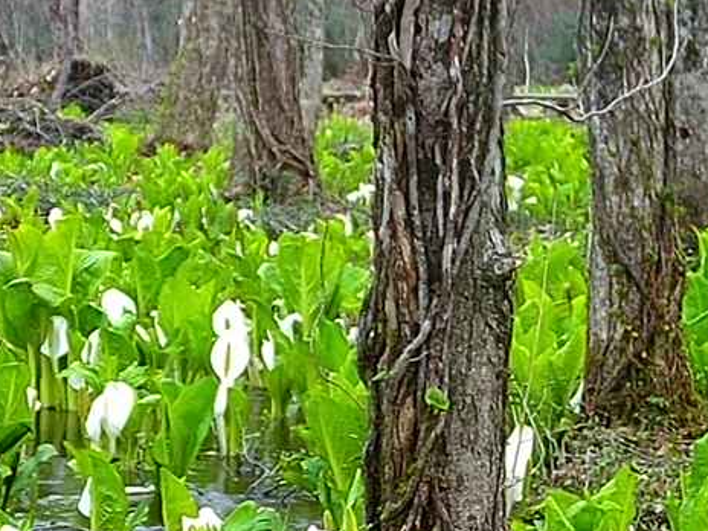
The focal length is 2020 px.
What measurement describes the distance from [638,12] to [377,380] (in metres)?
2.69

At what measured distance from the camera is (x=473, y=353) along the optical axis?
3.18m

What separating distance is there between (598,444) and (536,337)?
37 cm

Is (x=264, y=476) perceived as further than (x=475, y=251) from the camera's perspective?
Yes

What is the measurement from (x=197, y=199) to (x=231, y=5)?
505 cm

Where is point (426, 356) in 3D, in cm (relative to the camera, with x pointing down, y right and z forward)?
(14, 11, 315)

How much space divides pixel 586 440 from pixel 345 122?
13.9 meters

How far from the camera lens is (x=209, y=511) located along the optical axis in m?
3.72

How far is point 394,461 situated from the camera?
3197 mm

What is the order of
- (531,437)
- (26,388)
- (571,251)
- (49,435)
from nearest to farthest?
(531,437) → (26,388) → (49,435) → (571,251)

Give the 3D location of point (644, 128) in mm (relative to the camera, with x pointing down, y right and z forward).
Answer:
(-374, 797, 5535)

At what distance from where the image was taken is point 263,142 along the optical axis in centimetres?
1118

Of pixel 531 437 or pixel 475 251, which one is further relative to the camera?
pixel 531 437

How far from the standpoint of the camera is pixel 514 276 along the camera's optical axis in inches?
125

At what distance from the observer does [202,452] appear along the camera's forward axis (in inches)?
229

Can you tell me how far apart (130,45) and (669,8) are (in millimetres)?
27478

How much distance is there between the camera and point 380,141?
319 centimetres

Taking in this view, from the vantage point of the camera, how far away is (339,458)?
4.42 meters

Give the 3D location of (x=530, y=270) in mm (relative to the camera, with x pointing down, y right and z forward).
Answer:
(18, 589, 6753)

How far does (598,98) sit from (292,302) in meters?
1.43

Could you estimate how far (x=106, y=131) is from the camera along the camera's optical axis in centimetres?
1504

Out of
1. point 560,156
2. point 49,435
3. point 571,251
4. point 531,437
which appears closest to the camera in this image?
point 531,437

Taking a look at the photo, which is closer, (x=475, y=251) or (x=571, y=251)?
(x=475, y=251)
